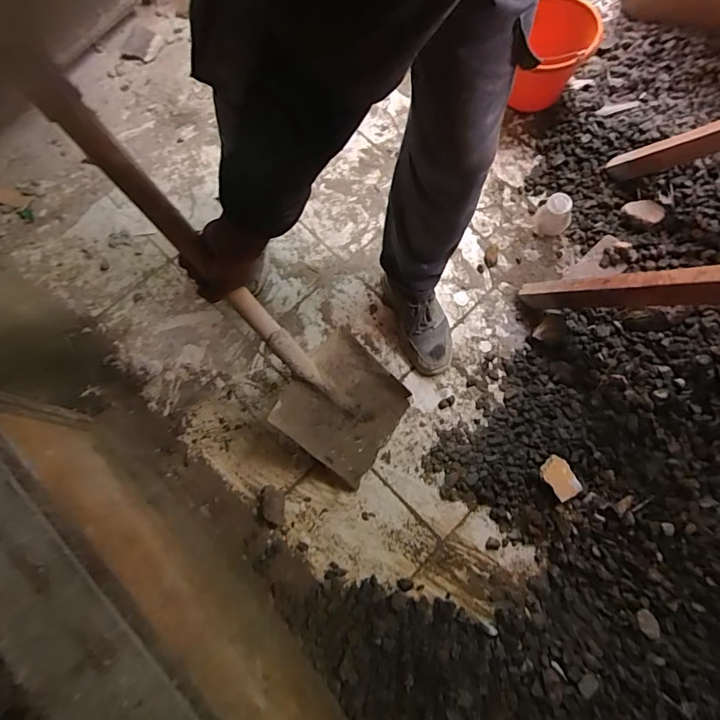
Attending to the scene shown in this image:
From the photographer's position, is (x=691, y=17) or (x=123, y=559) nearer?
(x=123, y=559)

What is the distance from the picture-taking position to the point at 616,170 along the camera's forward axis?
41.18 inches

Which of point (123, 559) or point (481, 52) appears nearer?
point (481, 52)

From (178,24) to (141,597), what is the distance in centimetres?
140.5

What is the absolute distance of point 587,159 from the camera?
107.7cm

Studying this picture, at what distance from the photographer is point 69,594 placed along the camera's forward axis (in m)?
0.472

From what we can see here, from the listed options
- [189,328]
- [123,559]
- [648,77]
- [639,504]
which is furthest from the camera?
[648,77]

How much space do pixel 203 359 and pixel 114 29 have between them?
0.964 m

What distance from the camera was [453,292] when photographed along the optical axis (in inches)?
40.90

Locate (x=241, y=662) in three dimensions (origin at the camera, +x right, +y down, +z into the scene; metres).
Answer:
(-0.160, 0.409, 0.592)

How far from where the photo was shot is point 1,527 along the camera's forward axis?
489 mm

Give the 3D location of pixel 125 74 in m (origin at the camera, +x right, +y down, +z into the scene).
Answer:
(-0.617, -0.754, 1.153)

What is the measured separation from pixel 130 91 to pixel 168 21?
0.804 ft

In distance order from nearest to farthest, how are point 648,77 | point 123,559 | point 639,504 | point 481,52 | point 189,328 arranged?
1. point 481,52
2. point 123,559
3. point 639,504
4. point 189,328
5. point 648,77

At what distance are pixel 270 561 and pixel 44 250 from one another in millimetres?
875

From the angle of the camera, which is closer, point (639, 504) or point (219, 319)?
point (639, 504)

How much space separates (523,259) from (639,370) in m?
0.362

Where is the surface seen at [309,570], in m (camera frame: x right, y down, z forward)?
(-0.099, 0.417, 0.863)

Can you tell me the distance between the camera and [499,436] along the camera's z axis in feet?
3.071

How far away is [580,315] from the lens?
0.976 m

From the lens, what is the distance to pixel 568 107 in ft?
3.742

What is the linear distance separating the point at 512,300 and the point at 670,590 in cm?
63.0

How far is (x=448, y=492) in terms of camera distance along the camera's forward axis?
2.980ft
